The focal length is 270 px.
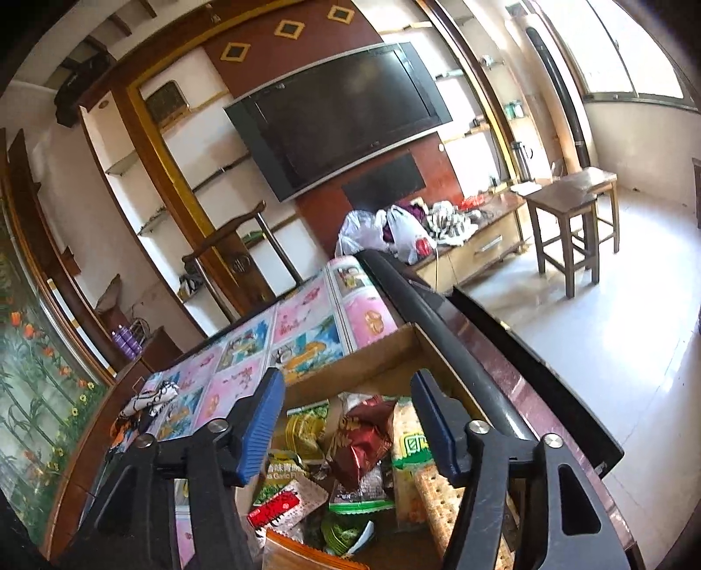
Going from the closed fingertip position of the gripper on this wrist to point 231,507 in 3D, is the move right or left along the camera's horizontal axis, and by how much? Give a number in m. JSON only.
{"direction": "left", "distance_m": 0.028}

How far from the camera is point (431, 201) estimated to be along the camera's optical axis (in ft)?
5.455

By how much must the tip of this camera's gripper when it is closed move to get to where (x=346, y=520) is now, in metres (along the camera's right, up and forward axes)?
(-0.001, -0.102, 0.002)

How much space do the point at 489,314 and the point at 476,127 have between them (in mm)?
1916

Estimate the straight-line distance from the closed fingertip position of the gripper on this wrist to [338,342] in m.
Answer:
0.238

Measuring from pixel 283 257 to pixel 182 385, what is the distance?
2.396ft

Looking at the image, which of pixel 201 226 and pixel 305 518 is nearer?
pixel 305 518

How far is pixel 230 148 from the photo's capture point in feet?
4.206

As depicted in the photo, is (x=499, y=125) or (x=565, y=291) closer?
(x=565, y=291)

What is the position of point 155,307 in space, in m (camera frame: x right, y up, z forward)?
(-1.337, -0.030, 1.550)

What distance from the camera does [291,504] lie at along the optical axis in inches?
5.77

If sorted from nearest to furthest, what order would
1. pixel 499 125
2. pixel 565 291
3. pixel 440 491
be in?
pixel 440 491 < pixel 565 291 < pixel 499 125

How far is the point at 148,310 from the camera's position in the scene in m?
1.542

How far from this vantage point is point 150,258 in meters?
1.237

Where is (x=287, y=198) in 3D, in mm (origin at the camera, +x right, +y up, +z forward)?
(-322, 571, 1373)

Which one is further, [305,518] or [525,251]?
[525,251]

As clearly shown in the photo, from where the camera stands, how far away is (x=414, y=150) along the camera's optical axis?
4.934ft

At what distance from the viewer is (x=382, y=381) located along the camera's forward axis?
26.2 cm

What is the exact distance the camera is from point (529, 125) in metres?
1.440

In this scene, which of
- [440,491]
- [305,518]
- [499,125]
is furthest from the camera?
[499,125]

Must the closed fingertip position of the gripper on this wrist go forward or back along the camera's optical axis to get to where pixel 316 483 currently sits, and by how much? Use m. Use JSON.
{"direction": "forward", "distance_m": 0.033}

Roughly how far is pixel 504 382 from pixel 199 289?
1599mm

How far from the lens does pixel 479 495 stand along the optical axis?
0.045m

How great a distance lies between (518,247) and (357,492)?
71.49 inches

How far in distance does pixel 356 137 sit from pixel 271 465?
156.0 cm

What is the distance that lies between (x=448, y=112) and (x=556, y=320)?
140.5 centimetres

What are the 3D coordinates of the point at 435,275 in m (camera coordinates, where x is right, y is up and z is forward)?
(0.476, 0.145, 1.372)
